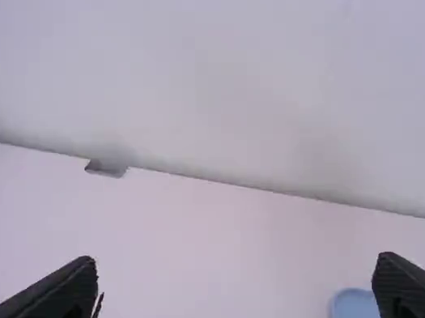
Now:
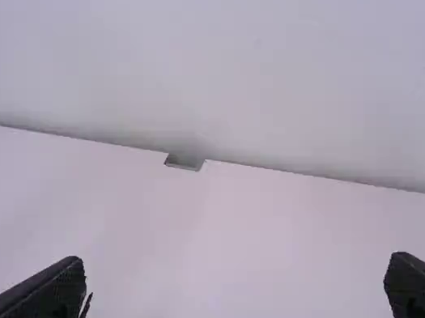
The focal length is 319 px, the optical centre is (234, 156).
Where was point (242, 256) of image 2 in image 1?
[156, 259]
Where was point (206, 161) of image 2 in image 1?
[129, 168]
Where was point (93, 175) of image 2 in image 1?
[3, 180]
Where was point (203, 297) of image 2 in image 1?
[113, 300]
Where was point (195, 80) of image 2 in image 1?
[119, 87]
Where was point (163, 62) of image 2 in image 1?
[87, 68]
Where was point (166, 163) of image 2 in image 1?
[86, 169]
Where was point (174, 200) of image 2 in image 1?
[91, 205]
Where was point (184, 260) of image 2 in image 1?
[97, 264]
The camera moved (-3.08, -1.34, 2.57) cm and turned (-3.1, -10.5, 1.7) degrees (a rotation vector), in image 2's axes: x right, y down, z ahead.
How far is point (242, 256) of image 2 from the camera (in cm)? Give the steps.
Same point in image 1: (156, 259)
Lens distortion: small
With the camera's turn undone = (156, 259) rotated by (3.1, 10.5, -1.7) degrees = (219, 239)
Disparity in x = 219 − 242 = -23 px
Pixels from centre = 219 − 234 = -15 px
Depth = (focal length × move right − pixels from centre × move ahead) / disparity = (319 × (-3.08) − (-15) × 2.57) / (-23) = (-982.52 − (-38.55)) / (-23) = -943.97 / (-23) = 41.0 cm
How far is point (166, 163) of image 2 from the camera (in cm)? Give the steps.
Same point in image 1: (86, 169)
Lens distortion: small
With the camera's turn undone = (86, 169) rotated by (3.1, 10.5, -1.7) degrees = (152, 155)
Disparity in x = 152 − 166 = -14 px
Pixels from centre = 152 − 234 = -82 px
Depth = (focal length × move right − pixels from centre × move ahead) / disparity = (319 × (-3.08) − (-82) × 2.57) / (-14) = (-982.52 − (-210.74)) / (-14) = -771.78 / (-14) = 55.1 cm
